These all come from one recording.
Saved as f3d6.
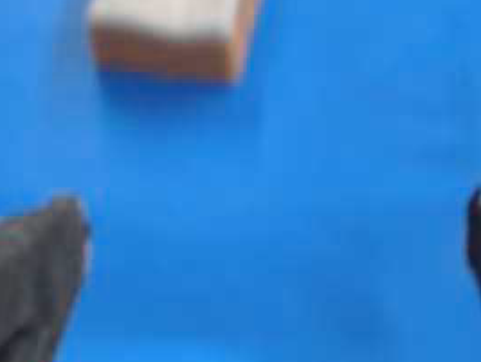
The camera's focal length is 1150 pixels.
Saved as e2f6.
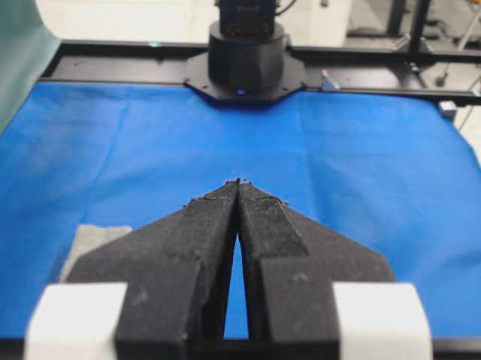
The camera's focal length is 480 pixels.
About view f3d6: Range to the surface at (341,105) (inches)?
16.8

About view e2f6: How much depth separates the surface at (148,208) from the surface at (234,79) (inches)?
8.2

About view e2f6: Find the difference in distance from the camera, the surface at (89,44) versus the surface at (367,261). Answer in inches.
32.6

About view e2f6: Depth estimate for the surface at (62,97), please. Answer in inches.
29.8

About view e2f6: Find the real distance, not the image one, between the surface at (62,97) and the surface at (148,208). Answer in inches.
12.8

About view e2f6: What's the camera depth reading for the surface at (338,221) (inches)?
20.4

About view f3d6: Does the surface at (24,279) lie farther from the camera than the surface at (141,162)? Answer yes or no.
No.

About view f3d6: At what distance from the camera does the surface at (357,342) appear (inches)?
14.5

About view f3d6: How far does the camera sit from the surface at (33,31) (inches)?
17.7

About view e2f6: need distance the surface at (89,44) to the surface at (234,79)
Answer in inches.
12.8

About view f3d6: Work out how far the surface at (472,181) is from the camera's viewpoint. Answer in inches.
15.9

